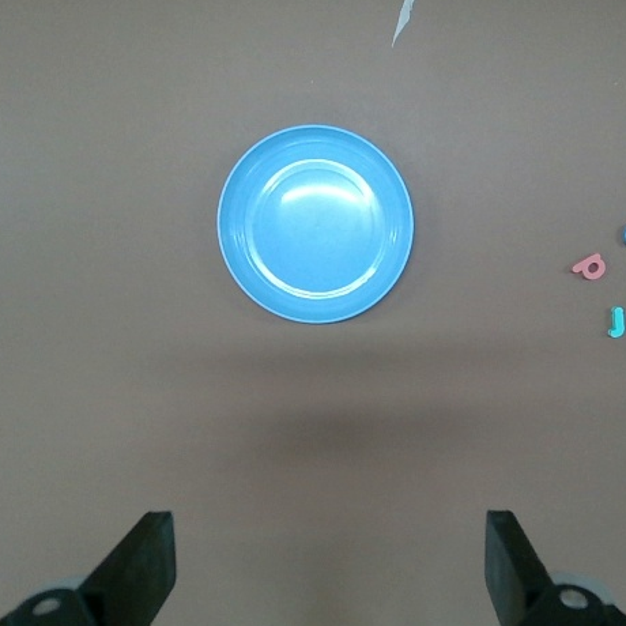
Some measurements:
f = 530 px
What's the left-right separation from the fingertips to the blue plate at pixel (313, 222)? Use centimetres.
left by 4 cm
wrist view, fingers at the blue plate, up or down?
up
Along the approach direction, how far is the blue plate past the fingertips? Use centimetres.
40 cm
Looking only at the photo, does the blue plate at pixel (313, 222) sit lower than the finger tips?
no
